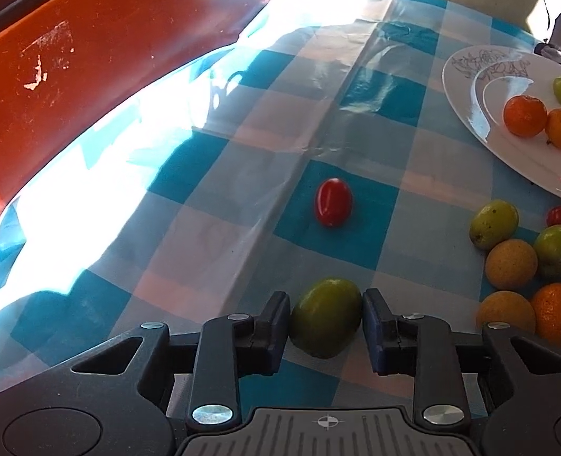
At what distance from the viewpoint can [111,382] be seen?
70 millimetres

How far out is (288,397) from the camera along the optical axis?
0.159 metres

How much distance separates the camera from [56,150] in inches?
7.92

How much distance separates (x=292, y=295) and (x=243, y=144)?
105mm

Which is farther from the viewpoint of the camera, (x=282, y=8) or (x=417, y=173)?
(x=282, y=8)

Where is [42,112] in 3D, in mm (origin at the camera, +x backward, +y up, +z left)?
(-180, 60, 132)

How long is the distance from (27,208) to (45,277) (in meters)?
0.040

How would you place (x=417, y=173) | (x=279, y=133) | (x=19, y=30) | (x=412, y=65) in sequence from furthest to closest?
(x=412, y=65), (x=279, y=133), (x=417, y=173), (x=19, y=30)

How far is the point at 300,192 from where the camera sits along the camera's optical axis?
0.218 m

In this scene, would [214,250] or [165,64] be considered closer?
[214,250]

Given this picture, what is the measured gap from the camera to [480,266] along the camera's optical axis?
0.189 m

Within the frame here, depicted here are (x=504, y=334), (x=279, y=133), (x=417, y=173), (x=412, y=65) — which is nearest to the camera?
(x=504, y=334)

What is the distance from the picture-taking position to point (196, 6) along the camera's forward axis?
0.867 ft

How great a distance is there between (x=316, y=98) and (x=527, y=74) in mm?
206

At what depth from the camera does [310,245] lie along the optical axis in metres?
0.199

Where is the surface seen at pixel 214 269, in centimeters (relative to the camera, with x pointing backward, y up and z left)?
(-19.4, -2.1, 3.3)

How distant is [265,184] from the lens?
0.223 meters

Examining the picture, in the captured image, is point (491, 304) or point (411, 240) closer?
point (491, 304)

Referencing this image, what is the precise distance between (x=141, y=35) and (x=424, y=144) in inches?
7.90

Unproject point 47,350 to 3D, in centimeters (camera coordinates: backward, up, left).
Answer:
(-16.9, -6.3, 12.0)

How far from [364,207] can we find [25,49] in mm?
201

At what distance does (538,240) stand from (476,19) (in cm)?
31.0

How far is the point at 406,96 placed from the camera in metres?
0.268
